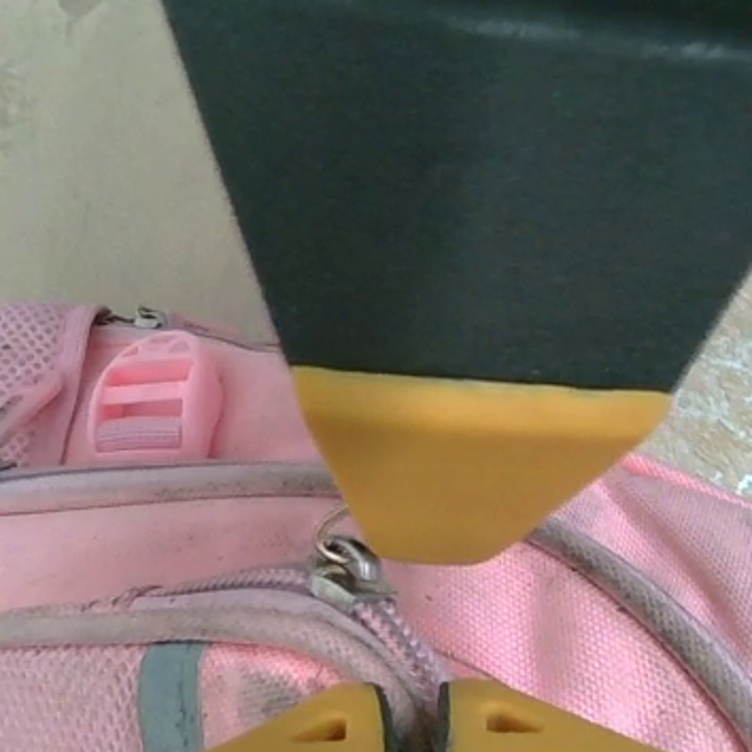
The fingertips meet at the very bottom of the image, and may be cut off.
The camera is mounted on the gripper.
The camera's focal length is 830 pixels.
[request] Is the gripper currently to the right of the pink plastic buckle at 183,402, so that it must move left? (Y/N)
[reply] Y
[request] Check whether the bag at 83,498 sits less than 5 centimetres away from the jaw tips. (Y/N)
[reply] N
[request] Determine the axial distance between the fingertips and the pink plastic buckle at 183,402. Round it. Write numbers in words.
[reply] Eleven centimetres
